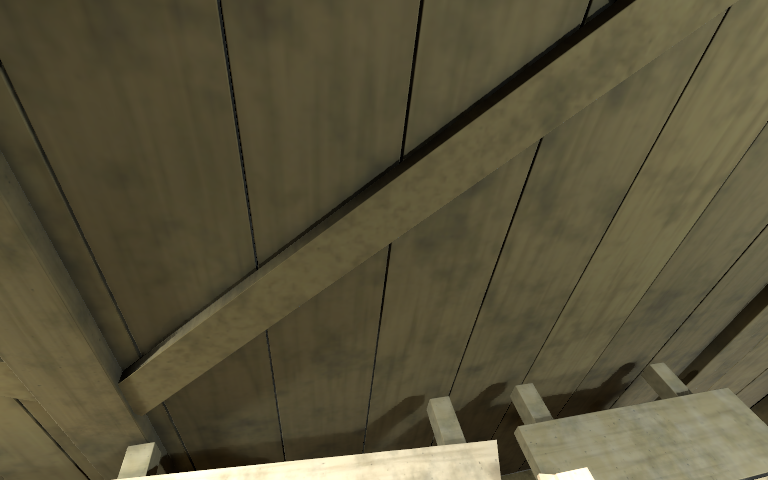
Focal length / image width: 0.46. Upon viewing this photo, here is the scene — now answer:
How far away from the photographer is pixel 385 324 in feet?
2.43

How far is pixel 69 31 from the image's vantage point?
36.6cm

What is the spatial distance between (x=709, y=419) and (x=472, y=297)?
676 millimetres

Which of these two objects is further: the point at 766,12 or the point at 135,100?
the point at 766,12

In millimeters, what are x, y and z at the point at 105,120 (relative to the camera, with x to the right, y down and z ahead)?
(-319, -137, 420)

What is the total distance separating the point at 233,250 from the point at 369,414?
610 mm

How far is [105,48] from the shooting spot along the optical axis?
380mm

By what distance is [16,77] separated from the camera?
0.38 meters

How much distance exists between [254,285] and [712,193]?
2.858 ft

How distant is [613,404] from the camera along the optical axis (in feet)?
4.12

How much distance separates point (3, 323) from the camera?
50.9 cm

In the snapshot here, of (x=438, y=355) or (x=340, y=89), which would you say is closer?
(x=340, y=89)

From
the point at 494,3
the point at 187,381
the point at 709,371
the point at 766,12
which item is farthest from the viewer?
the point at 709,371

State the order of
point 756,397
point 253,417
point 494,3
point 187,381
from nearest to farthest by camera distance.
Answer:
point 494,3 → point 187,381 → point 253,417 → point 756,397

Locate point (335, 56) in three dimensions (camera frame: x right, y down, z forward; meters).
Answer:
(-0.057, -0.216, 0.431)

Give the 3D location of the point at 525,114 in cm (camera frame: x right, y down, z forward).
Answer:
(19.1, -17.0, 49.5)

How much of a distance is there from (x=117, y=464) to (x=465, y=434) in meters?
0.91

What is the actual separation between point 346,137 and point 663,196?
2.013ft

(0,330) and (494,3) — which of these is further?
(0,330)

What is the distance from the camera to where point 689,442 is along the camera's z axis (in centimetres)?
81.6

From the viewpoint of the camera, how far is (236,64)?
41.4 cm

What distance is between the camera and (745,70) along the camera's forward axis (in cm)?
56.2

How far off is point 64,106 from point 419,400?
907 mm
